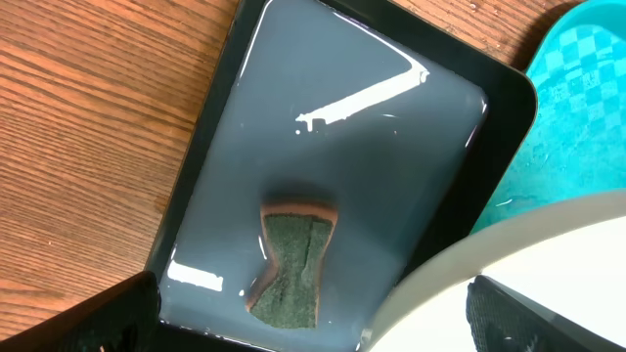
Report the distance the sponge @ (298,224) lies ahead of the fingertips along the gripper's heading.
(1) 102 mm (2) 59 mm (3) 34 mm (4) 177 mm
1
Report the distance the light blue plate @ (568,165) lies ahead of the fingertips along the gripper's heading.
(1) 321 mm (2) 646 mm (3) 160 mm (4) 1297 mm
3
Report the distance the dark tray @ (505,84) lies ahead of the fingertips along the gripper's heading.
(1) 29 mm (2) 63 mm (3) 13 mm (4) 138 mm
4
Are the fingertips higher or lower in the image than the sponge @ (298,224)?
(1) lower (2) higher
1
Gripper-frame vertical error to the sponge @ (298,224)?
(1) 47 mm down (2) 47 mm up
1
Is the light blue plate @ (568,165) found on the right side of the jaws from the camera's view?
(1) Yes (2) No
1
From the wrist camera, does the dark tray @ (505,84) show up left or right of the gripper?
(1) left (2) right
2
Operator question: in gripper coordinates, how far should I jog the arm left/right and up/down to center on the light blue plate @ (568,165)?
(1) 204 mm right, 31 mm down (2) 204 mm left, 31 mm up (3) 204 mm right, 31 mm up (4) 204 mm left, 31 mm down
1
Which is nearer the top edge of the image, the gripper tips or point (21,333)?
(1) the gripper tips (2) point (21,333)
1
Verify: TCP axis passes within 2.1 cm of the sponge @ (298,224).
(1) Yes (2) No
2
